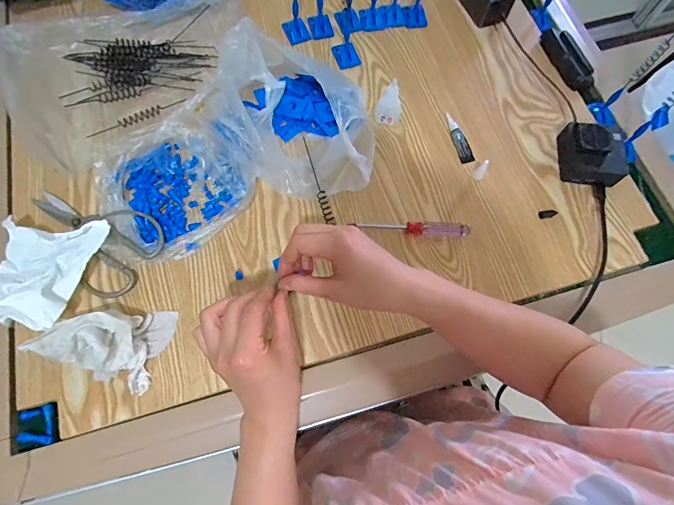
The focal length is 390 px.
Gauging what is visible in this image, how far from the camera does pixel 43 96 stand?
555 millimetres

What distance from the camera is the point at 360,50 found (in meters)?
0.607

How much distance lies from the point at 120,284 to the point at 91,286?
34 millimetres

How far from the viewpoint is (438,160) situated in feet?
1.782

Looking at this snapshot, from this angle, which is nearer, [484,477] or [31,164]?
[484,477]

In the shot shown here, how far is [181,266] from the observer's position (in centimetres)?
47.5

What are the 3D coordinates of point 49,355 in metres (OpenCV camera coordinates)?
(-0.299, 0.107, 0.405)

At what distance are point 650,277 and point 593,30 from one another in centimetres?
198.6

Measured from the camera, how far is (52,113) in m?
0.548

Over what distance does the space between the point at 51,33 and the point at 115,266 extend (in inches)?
15.34

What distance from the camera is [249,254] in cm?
48.7

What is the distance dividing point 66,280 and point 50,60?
354 millimetres

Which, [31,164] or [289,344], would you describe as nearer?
[289,344]

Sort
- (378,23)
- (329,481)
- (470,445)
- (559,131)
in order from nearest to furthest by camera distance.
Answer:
(470,445)
(329,481)
(559,131)
(378,23)

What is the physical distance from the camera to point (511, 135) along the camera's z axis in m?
0.560

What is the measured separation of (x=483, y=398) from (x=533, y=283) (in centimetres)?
19.2

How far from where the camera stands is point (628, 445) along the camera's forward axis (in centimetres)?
25.7

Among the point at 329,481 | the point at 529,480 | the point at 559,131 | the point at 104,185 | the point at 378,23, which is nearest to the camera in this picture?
the point at 529,480

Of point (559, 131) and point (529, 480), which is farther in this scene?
point (559, 131)

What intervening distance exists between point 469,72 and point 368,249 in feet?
1.382

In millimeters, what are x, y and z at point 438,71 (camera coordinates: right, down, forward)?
(157, -279, 602)

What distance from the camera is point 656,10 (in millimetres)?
1684

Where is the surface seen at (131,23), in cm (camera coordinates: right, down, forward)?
(-31.7, -35.2, 60.1)
